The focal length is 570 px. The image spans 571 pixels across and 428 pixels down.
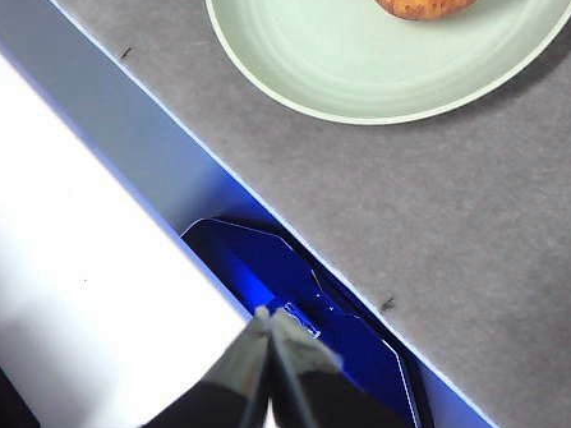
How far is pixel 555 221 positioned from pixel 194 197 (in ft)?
2.962

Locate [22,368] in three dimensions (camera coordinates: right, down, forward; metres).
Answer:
(-0.156, 0.091, 0.338)

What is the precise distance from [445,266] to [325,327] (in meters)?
0.691

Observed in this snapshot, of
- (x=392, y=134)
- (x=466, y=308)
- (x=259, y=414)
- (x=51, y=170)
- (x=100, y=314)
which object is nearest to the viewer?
(x=259, y=414)

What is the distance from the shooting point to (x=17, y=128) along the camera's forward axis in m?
0.365

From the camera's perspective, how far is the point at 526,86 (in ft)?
0.962

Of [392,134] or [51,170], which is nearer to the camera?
[392,134]

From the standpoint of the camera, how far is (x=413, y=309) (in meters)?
0.289

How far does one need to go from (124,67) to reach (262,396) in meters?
0.288

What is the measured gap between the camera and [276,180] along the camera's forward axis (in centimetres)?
31.9

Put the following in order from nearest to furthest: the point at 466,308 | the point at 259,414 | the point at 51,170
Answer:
the point at 259,414 < the point at 466,308 < the point at 51,170

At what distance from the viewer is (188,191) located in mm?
1133

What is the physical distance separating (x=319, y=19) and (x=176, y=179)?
0.850m

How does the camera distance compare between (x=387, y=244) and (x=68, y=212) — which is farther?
(x=68, y=212)

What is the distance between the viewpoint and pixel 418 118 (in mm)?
287

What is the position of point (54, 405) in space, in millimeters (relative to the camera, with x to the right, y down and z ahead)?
(-133, 110, 330)

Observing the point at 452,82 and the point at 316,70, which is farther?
the point at 316,70

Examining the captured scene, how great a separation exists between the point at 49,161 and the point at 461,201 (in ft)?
0.800

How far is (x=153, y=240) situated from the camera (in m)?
0.326

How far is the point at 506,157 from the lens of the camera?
0.951 feet

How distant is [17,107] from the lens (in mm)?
368

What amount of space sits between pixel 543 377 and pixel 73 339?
249 mm

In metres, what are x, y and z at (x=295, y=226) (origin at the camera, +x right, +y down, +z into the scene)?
(0.006, 0.007, 0.311)
